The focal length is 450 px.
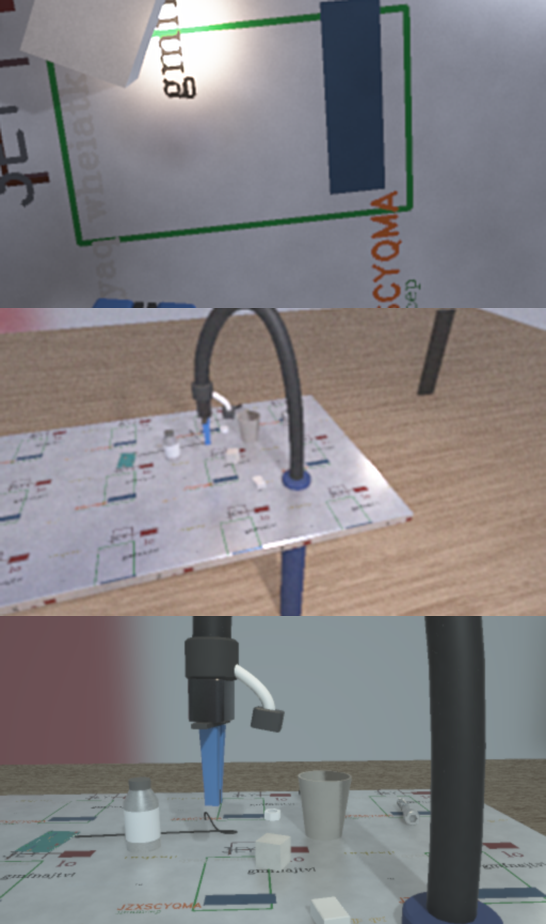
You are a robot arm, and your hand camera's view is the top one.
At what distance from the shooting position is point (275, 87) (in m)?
0.18

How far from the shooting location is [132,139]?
0.578ft

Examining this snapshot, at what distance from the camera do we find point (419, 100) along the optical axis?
0.634 ft

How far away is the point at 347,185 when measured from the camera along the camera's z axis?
0.20m

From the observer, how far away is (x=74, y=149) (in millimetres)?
173

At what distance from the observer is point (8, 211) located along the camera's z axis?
6.88 inches

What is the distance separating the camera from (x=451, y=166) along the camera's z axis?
7.99 inches

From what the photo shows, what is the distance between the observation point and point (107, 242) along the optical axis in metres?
0.19

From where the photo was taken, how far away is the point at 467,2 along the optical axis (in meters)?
0.19
